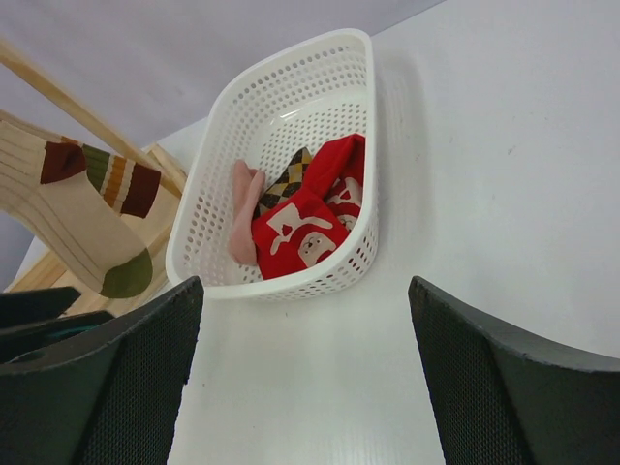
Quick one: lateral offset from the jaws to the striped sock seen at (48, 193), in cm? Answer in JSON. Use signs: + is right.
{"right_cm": -24.6}
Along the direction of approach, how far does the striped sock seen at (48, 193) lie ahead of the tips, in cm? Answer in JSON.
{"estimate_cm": 18.4}
